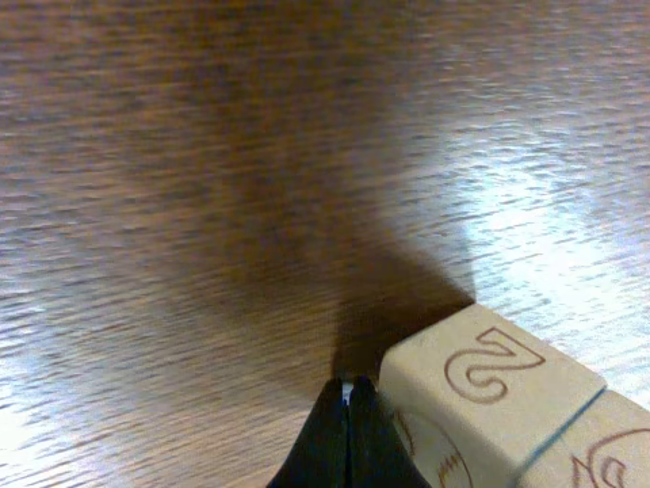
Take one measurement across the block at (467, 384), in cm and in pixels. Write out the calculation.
Real size ≈ 3.0 cm
Edges: (417, 335), (536, 451)
Apparent size = sqrt((536 - 417)^2 + (451 - 335)^2) = 166 px
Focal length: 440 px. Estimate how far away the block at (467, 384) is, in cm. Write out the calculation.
Depth = focal length * real size / apparent size = 440 * 3.0 / 166 = 8.0 cm
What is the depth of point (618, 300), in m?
0.120
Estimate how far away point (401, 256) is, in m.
0.089
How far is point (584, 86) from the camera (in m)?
0.085
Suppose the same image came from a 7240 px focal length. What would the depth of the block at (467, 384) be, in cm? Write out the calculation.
Depth = focal length * real size / apparent size = 7240 * 3.0 / 166 = 130.8 cm
